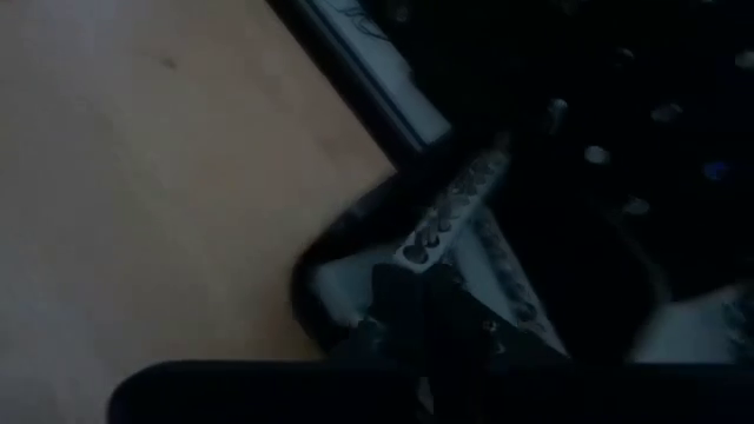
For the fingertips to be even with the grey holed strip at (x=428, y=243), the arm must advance 1.7 centimetres.
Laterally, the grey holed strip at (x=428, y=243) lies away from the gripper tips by 0.5 centimetres right.
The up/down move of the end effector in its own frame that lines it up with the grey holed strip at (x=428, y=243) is 0.3 centimetres up.
